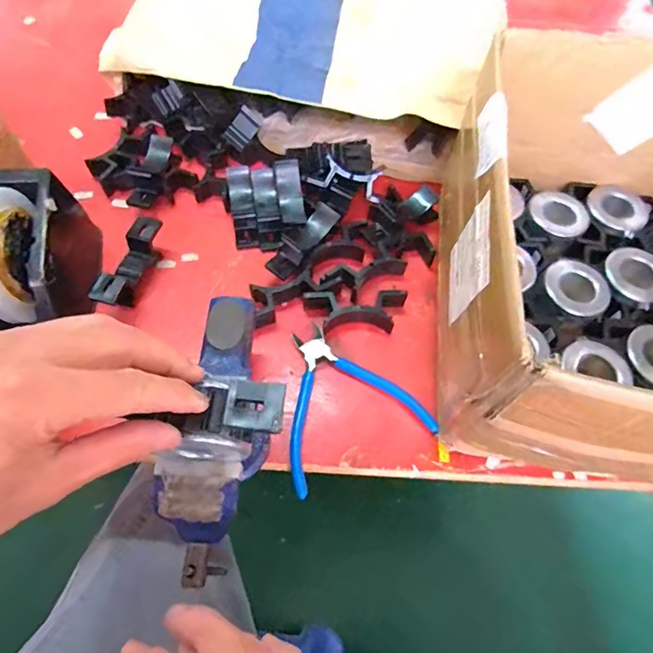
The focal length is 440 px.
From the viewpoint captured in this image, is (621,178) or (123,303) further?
(621,178)

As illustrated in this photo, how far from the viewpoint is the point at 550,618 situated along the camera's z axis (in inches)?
39.99

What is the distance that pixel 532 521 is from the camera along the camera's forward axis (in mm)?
1119

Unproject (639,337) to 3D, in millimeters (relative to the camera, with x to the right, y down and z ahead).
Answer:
(276, 10, 390)

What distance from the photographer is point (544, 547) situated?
1085 millimetres

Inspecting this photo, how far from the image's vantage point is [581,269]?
0.421 meters

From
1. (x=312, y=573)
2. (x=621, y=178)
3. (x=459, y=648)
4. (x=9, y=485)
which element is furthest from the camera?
(x=312, y=573)

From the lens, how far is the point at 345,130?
57.5cm

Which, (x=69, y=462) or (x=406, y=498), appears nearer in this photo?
(x=69, y=462)

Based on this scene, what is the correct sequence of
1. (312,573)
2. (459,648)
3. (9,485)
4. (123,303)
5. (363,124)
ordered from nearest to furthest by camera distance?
1. (9,485)
2. (123,303)
3. (363,124)
4. (459,648)
5. (312,573)

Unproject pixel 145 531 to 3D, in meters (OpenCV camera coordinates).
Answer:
(-0.195, 0.221, 0.479)

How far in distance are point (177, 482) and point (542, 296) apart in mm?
350

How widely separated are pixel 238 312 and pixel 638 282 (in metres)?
0.380

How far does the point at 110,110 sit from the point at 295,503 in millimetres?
1119

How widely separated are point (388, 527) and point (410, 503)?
0.297 feet

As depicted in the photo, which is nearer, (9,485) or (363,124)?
(9,485)

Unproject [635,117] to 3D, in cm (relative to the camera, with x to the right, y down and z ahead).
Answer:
(29.1, -19.7, 41.7)

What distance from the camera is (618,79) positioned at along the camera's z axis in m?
0.393

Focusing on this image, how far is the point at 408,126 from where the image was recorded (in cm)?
58.3

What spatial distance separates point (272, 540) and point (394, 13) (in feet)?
4.184

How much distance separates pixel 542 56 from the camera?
0.380 m

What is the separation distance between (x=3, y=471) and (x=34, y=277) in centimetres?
24.5

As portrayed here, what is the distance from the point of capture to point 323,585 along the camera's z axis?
1.242 m
